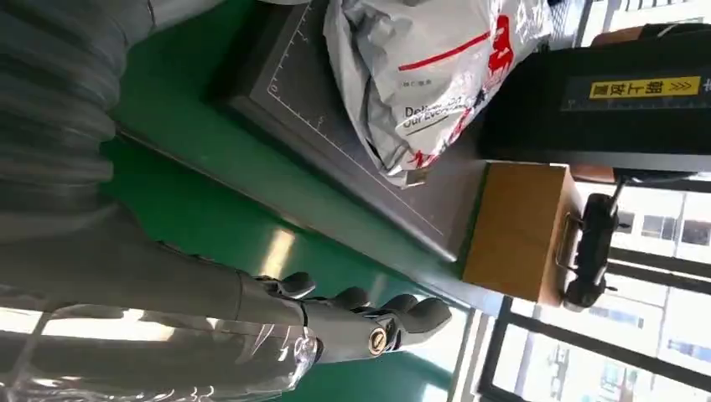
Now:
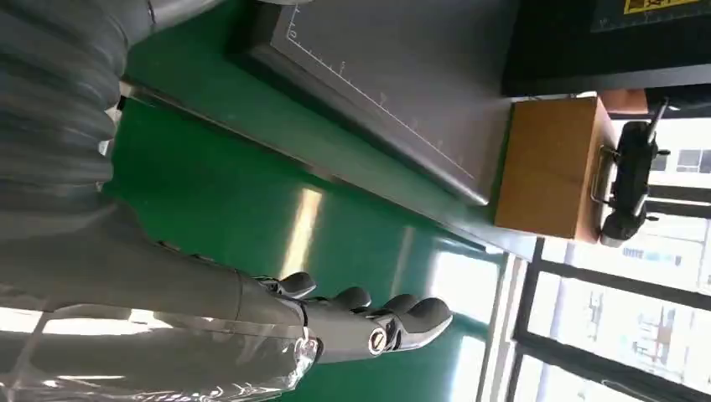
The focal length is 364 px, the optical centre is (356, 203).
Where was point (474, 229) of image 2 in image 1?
[442, 284]
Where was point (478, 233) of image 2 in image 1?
[446, 288]
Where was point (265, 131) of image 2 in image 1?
[237, 177]
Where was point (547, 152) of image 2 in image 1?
[517, 215]
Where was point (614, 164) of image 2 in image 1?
[579, 232]
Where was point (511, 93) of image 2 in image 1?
[487, 155]
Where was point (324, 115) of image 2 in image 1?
[299, 165]
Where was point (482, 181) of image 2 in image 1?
[451, 239]
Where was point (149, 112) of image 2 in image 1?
[119, 149]
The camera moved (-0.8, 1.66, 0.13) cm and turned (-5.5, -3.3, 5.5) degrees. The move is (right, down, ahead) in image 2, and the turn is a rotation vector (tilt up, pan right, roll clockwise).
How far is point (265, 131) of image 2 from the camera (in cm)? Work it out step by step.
Same point in image 1: (237, 177)
Lens distortion: small
Corrected for the turn = (237, 177) rotated by (5.5, 3.3, -5.5) degrees = (255, 153)
Disparity in y = 153 - 131 = 22 px
Pixels from centre = 153 - 203 = -50 px
Depth = (focal length * move down - pixels from centre * move ahead) / disparity = (364 * 1.66 - (-50) * 0.13) / 22 = (604.24 - (-6.5)) / 22 = 610.74 / 22 = 27.8 cm
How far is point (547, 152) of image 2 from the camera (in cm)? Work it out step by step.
Same point in image 1: (517, 215)
Lens distortion: small
Corrected for the turn = (517, 215) rotated by (5.5, 3.3, -5.5) degrees = (542, 163)
Disparity in y = 163 - 152 = 11 px
Pixels from centre = 163 - 203 = -40 px
Depth = (focal length * move down - pixels from centre * move ahead) / disparity = (364 * 1.66 - (-40) * 0.13) / 11 = (604.24 - (-5.2)) / 11 = 609.44 / 11 = 55.4 cm
